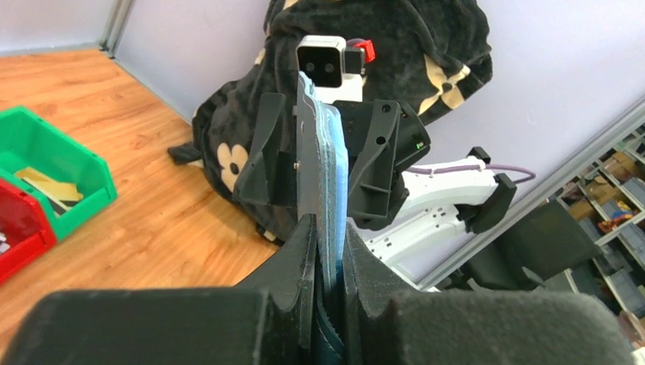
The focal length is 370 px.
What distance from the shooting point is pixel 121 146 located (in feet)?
2.360

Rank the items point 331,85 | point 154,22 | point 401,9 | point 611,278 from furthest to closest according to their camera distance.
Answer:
1. point 611,278
2. point 154,22
3. point 401,9
4. point 331,85

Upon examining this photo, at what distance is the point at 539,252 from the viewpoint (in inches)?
93.09

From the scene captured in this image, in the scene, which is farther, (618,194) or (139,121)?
(618,194)

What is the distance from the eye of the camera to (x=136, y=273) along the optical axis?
0.561 metres

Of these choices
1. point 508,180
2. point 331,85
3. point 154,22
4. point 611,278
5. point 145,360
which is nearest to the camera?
point 145,360

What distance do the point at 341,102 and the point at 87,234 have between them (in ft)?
1.492

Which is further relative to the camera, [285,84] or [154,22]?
[154,22]

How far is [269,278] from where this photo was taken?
88mm

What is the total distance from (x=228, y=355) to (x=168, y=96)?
0.995 m

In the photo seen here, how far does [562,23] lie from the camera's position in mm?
674

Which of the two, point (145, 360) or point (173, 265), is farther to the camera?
point (173, 265)

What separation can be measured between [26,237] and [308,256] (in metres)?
0.547

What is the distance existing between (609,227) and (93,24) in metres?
5.696

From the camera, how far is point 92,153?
0.571 m

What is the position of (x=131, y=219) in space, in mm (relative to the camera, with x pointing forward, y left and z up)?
(623, 314, -61)

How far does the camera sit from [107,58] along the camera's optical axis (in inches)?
34.97

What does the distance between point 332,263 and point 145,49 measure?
101.2 centimetres

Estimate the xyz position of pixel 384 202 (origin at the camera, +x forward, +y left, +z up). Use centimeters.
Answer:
(30.3, -5.0, -1.6)

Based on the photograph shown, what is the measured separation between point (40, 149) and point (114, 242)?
0.180 m

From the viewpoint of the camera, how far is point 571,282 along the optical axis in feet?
14.789

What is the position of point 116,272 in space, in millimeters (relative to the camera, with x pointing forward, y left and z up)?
(546, 298, -131)

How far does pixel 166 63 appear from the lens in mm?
937
